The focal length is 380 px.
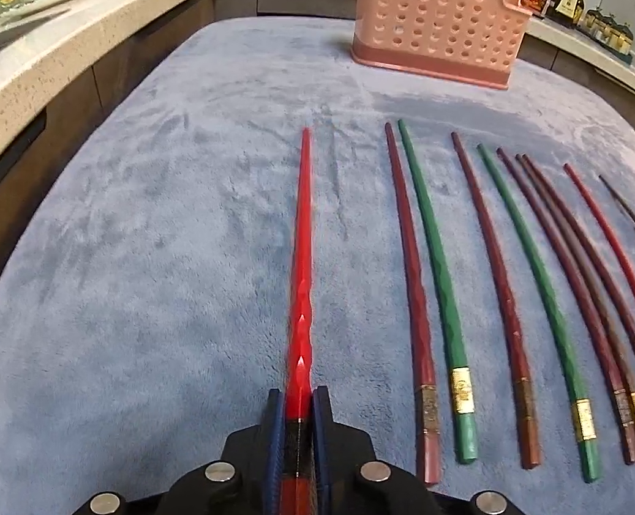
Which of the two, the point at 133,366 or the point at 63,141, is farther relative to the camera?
the point at 63,141

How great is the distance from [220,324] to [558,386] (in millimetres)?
159

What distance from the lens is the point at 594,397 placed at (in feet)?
0.461

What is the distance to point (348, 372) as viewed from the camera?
5.64 inches

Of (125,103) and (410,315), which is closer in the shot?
(410,315)

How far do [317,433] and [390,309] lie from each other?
81 millimetres

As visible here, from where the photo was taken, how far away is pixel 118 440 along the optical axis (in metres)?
0.115

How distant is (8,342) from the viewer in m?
0.132

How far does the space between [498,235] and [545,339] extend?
6.9 centimetres

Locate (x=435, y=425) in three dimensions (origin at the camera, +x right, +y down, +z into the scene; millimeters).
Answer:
(46, 62, 128)

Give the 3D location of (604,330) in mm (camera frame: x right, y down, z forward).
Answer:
(166, 36, 168)

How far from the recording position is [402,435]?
0.420 feet

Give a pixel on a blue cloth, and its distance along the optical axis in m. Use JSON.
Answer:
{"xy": [112, 284], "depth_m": 0.160}

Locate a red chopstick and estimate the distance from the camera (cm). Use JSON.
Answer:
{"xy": [301, 296], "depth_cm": 15.9}

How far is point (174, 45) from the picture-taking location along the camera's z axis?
491 millimetres

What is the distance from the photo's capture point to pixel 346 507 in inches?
2.60

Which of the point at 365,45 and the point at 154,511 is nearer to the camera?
the point at 154,511

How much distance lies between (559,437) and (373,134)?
22.1 centimetres

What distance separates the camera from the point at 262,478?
0.242 feet
